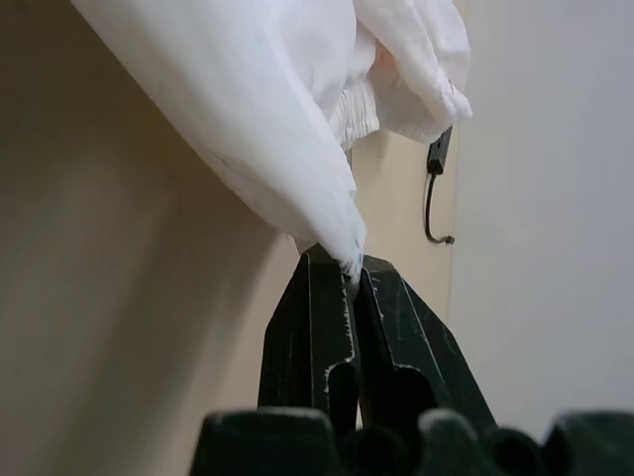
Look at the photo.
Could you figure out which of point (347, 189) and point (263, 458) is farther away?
point (347, 189)
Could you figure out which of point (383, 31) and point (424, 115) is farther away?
point (424, 115)
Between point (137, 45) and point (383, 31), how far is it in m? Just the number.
0.100
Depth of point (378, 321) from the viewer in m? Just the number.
0.064
